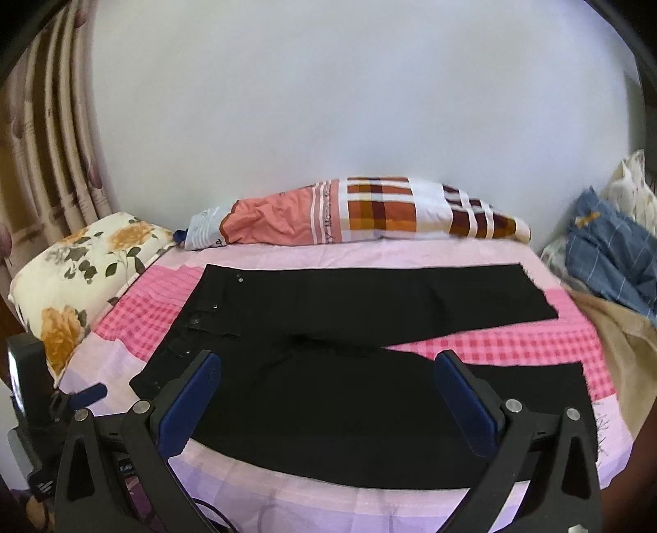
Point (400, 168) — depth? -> Approx. 66.1cm
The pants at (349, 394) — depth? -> Approx. 31.4cm
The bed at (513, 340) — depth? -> Approx. 34.0cm
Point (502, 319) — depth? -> Approx. 38.2cm
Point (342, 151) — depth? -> Approx. 66.3cm
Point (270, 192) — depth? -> Approx. 77.3cm
